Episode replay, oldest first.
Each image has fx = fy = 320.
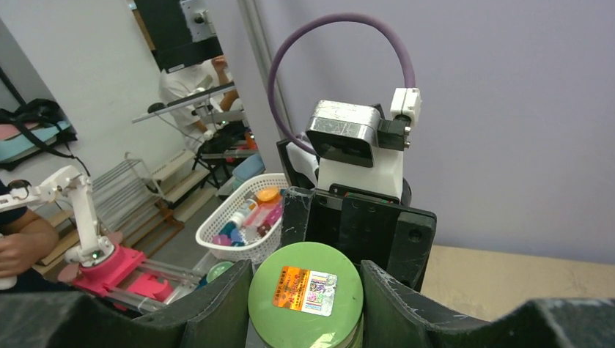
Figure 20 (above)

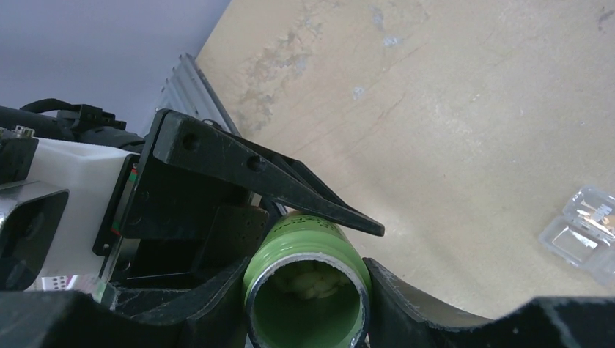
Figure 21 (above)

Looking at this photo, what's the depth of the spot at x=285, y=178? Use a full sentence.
Along the camera's viewing axis, the spot at x=285, y=178 is 16.2 cm out.
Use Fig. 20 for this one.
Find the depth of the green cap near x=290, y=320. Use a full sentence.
Relative to the camera, the green cap near x=290, y=320 sits at a depth of 12.1 cm.
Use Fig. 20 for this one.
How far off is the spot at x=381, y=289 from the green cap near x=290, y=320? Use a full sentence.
The actual distance between the green cap near x=290, y=320 and the spot at x=381, y=289 is close to 4.3 cm.
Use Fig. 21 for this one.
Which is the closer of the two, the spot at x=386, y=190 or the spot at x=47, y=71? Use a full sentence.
Between the spot at x=386, y=190 and the spot at x=47, y=71, the one that comes first in depth is the spot at x=386, y=190.
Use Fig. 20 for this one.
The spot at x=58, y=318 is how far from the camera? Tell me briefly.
The depth at the spot at x=58, y=318 is 3.3 cm.
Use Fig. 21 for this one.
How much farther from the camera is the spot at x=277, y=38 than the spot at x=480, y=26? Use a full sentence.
The additional distance from the camera to the spot at x=277, y=38, beyond the spot at x=480, y=26, is 17.5 cm.
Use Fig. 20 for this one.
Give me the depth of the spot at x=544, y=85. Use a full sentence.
The camera sees the spot at x=544, y=85 at a depth of 52.0 cm.
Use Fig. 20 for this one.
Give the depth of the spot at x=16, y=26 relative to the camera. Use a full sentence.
Along the camera's viewing axis, the spot at x=16, y=26 is 178.0 cm out.
